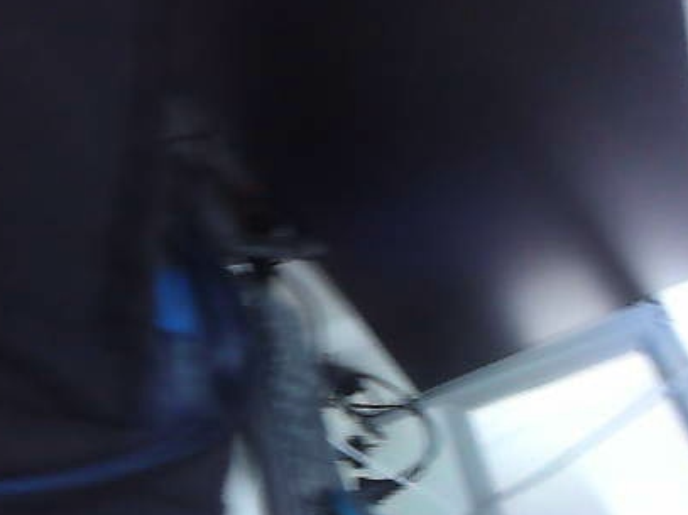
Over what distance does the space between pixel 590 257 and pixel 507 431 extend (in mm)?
360

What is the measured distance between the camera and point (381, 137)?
20.81 inches

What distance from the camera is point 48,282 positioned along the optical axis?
230mm

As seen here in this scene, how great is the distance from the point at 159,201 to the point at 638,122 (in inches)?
14.92

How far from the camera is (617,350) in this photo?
36.95 inches

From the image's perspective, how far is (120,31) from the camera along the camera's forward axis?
310 mm

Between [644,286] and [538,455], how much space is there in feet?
0.999

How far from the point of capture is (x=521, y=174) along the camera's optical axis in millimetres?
572

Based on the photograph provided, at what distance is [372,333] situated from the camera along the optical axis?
697 millimetres

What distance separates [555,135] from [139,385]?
397 mm

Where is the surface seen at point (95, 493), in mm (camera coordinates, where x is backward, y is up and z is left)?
(-192, -60, 63)

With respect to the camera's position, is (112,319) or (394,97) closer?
(112,319)

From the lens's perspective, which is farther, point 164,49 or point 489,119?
point 489,119

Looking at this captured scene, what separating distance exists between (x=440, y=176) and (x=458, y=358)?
0.247 metres

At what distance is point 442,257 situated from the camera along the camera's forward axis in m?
0.632

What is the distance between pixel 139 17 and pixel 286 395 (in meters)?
0.349

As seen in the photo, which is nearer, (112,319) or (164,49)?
(112,319)

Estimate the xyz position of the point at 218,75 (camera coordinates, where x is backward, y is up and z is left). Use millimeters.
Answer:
(-476, 112, 77)

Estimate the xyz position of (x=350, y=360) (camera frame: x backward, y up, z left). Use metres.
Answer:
(-0.906, -0.123, -0.008)

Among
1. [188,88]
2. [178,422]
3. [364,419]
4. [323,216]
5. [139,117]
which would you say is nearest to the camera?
[178,422]

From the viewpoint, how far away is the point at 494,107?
51.9 cm

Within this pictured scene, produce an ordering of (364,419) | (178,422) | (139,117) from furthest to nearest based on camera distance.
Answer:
(364,419), (139,117), (178,422)

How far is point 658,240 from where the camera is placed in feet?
2.133
